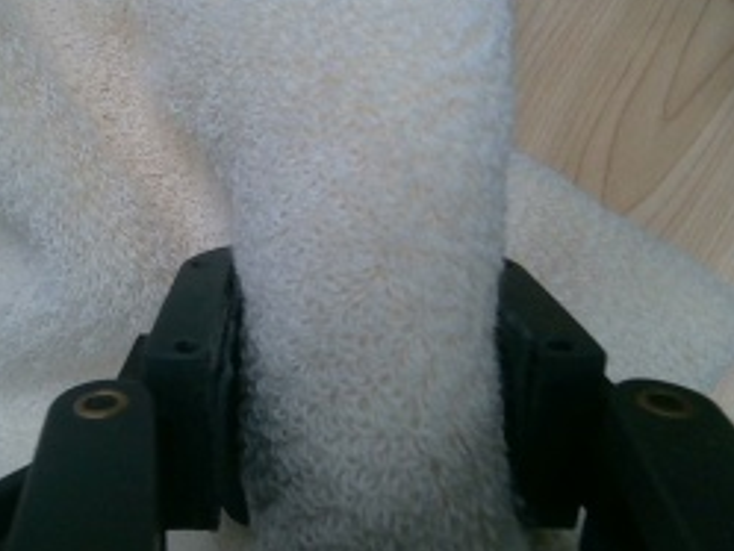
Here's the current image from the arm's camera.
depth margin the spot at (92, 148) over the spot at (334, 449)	54 millimetres.
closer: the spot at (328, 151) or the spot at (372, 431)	The spot at (372, 431).
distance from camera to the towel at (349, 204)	103 millimetres.
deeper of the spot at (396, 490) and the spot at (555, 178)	The spot at (555, 178).
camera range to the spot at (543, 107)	206 millimetres.
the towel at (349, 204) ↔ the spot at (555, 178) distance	107 millimetres.
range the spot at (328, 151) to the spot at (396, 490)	57 millimetres.
